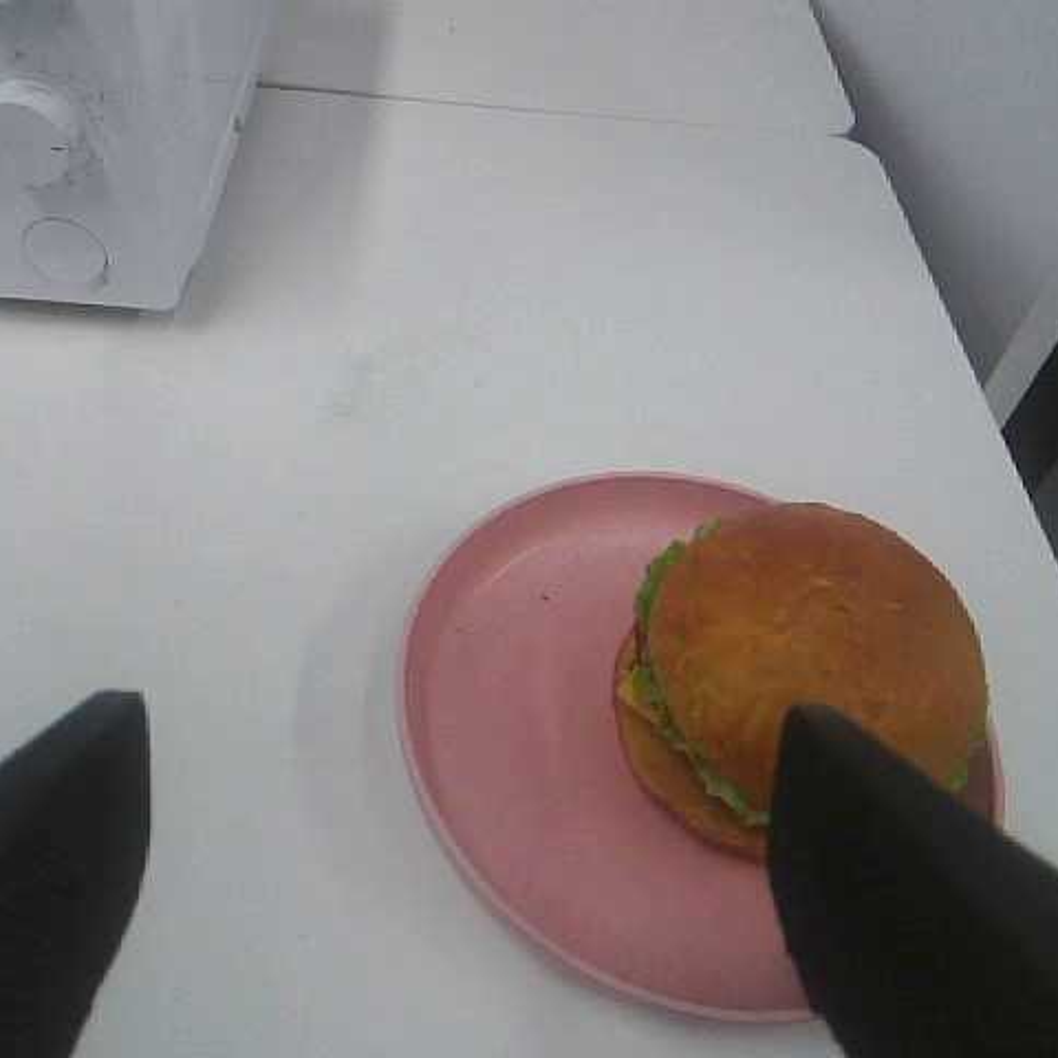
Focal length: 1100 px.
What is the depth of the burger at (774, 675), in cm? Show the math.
True size ≈ 11.2 cm
Edges: (619, 728), (966, 610)
Apparent size = sqrt((966 - 619)^2 + (728 - 610)^2) = 367 px
Distance from the camera = focal length * true size / apparent size = 1100 * 11.2 / 367 = 33.6 cm
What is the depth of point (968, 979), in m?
0.09
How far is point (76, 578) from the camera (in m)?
0.43
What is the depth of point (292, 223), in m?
0.60
